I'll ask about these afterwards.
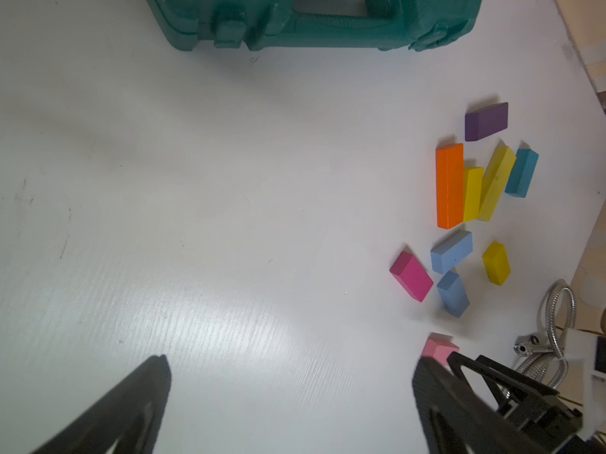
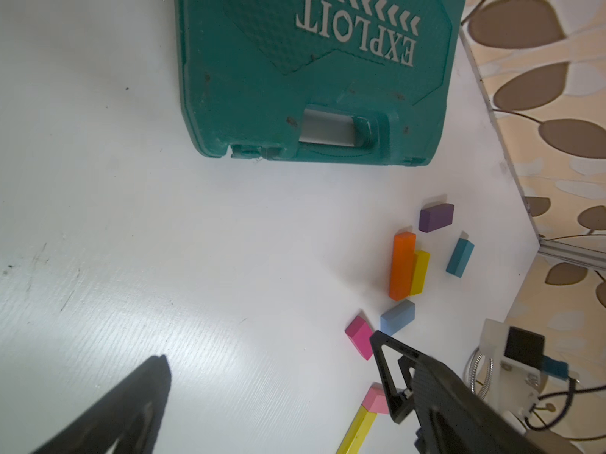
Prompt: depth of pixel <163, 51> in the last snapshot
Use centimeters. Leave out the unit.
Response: 17

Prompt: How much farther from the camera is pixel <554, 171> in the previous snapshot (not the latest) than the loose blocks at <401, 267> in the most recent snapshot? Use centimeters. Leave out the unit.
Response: 9

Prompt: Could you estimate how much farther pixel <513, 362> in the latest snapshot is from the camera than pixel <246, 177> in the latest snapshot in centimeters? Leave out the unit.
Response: 5

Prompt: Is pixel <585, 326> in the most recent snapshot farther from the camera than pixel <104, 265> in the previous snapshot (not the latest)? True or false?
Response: True

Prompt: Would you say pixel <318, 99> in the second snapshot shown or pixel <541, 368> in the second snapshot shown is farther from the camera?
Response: pixel <541, 368> in the second snapshot shown

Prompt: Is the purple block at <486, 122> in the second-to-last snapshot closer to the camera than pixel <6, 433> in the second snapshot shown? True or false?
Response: False

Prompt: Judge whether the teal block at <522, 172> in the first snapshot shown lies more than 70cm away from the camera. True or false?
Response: False

